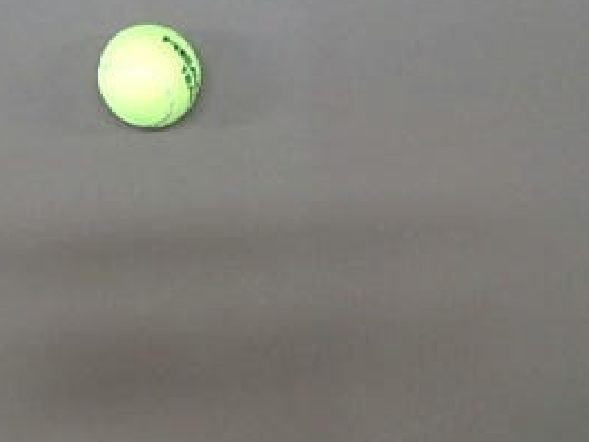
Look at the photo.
> Report the depth value at the ball @ column 150, row 79. In cm, please.
about 52.8 cm
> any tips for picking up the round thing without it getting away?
close the gripper slowly and evenly around its middle so it doesn't roll off.
> How far does the camera sit from the spot at column 489, row 313 (cm)?
about 64.6 cm
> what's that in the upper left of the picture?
a tennis ball
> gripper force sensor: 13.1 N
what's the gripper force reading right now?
the gripper force sensor reads 13.1 N.
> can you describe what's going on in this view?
a bright yellow-green tennis ball with dark lettering sits near the upper left on a plain grey surface. the rest of the surface is empty, with some soft darker bands across the lower part.
> What's the z-distance of the spot at column 90, row 362 from the camera (cm)?
about 62.0 cm
> Let me know the depth of the spot at column 52, row 315. In cm, please.
about 60.9 cm
